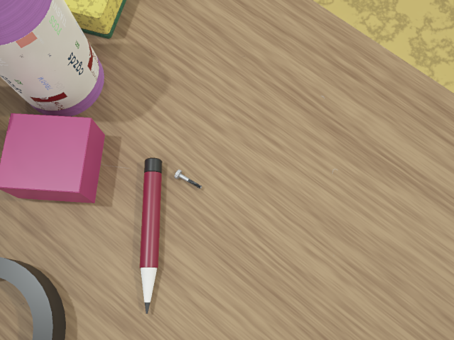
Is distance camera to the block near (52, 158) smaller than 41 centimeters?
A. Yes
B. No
A

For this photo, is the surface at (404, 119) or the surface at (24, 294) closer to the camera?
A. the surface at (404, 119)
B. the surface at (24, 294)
B

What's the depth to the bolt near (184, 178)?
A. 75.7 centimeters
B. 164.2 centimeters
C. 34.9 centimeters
C

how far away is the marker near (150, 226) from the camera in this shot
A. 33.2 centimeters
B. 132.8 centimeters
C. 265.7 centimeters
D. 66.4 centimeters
A

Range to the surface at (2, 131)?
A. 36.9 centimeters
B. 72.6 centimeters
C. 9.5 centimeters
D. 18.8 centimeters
A

